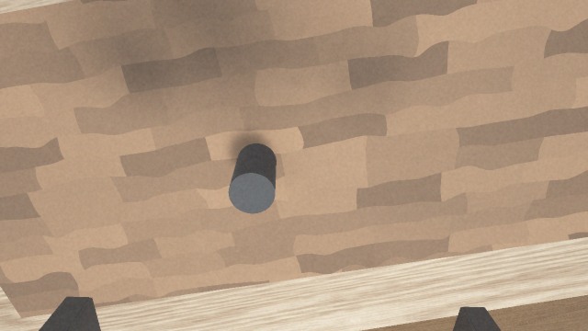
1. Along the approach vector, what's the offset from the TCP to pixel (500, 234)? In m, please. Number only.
0.158
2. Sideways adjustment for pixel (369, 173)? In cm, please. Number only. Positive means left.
-6.2
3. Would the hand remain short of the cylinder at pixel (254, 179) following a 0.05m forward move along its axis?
yes
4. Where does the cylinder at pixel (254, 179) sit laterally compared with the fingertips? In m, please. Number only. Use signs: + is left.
0.018
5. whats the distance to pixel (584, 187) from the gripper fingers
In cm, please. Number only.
28.0
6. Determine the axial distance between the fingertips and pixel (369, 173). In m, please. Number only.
0.156
